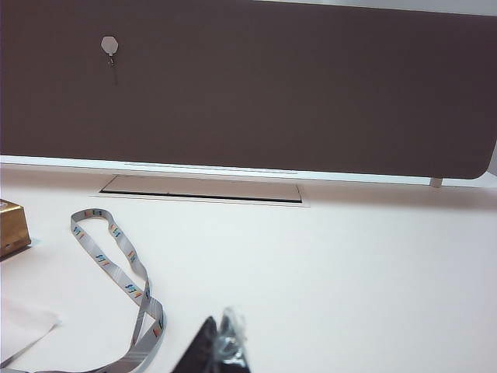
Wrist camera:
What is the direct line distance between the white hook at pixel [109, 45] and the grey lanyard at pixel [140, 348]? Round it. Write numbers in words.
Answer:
fifty-six centimetres
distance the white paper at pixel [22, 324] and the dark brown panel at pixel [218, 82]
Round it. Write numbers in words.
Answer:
fifty centimetres
